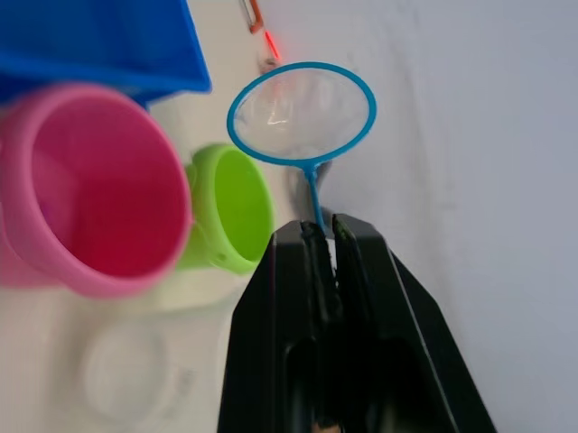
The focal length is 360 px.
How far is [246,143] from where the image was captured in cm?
18.1

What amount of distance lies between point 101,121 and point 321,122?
12.0 centimetres

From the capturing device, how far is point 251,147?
180 mm

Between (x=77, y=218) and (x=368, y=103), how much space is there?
195mm

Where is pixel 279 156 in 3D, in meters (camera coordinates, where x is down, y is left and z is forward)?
(-0.029, 0.005, 0.177)

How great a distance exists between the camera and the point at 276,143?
179 mm

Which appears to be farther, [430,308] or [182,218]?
[182,218]

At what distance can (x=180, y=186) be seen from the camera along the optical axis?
0.225 m

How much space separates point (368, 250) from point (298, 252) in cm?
1.4

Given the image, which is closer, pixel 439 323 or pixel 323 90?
pixel 439 323

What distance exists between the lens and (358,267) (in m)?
0.066

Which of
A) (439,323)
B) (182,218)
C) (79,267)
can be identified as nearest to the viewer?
(439,323)

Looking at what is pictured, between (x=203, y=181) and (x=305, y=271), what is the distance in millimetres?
205

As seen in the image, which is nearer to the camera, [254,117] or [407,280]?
[407,280]

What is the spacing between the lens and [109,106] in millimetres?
185

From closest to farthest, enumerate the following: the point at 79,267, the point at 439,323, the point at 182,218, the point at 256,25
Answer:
the point at 439,323 → the point at 79,267 → the point at 182,218 → the point at 256,25

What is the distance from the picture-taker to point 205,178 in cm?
25.9

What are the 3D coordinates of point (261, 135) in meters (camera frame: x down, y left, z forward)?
(-0.040, 0.014, 0.182)

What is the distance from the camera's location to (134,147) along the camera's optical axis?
0.216 meters

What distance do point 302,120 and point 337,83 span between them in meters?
0.027

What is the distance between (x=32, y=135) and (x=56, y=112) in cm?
2.6

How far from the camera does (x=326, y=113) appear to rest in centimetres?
18.1

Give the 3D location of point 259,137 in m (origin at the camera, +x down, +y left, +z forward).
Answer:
(-0.039, 0.015, 0.182)
